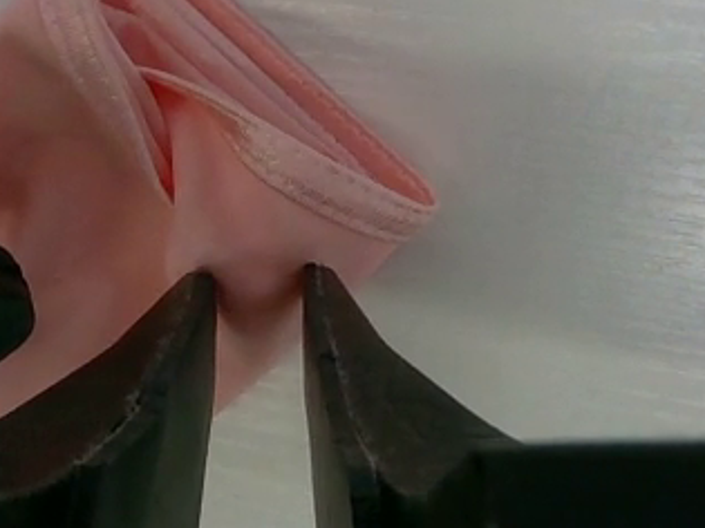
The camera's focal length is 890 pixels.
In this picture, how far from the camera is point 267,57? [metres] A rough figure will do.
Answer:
~0.16 m
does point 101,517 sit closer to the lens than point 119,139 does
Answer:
Yep
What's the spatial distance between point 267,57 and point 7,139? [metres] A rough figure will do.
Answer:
~0.05 m
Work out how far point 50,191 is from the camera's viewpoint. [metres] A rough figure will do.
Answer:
~0.15 m
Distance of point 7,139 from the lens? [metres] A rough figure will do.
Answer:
~0.14 m
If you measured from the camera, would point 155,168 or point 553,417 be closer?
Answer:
Point 155,168
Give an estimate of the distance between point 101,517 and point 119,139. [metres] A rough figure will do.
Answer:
~0.08 m
